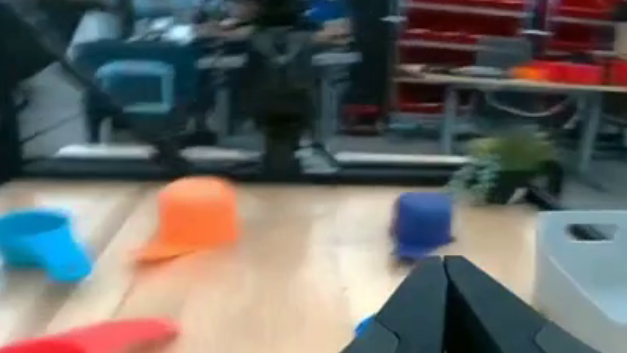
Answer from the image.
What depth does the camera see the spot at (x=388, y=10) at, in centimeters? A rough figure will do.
About 393 centimeters from the camera.
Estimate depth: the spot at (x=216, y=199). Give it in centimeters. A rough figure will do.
I'd say 56 centimeters.
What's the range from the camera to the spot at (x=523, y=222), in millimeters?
That's 635 millimeters.
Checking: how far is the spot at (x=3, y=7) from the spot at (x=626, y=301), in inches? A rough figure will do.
About 30 inches apart.
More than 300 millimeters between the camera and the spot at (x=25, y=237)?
yes
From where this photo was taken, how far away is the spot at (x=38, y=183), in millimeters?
I'd say 732 millimeters.
